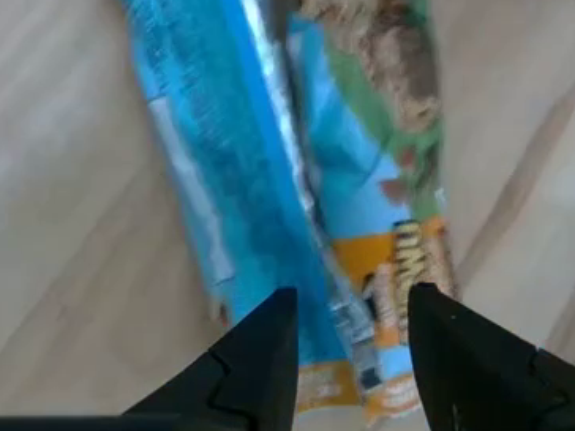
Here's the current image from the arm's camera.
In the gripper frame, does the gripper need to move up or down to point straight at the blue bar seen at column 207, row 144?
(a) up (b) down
a
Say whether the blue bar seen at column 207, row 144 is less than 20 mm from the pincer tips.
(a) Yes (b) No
b
